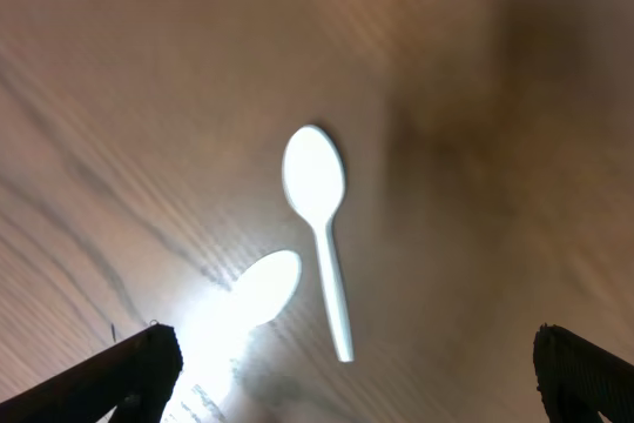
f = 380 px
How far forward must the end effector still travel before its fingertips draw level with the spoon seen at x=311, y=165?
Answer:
About 7.1 inches.
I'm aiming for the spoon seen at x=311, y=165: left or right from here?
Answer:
Left.
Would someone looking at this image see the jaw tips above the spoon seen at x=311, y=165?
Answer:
No.
